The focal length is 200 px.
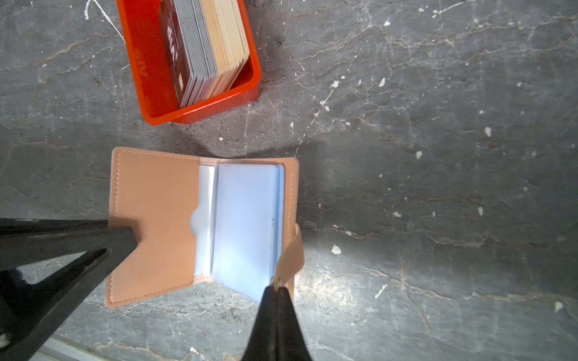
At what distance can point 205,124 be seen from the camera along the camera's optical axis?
7.45 inches

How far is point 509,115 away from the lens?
0.152 m

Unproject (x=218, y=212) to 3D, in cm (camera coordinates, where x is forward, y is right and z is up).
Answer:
(17.2, -5.0, -2.5)

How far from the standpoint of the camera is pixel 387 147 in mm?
164

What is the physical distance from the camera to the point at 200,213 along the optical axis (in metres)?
0.174

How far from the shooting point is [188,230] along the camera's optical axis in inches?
6.70

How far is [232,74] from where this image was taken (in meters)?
0.151

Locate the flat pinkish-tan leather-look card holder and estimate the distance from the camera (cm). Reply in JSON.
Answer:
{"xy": [156, 193], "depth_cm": 15.3}

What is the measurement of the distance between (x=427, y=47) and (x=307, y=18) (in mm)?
100

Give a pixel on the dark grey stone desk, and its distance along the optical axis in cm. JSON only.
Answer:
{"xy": [438, 187], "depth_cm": 15.8}

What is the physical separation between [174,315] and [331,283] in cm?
15.0

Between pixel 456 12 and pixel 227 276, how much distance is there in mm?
265

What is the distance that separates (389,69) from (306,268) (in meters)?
0.169

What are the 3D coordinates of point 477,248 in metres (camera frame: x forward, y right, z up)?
(0.154, 0.153, -0.048)

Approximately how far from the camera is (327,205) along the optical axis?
17.1 centimetres

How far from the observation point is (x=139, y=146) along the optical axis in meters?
0.200
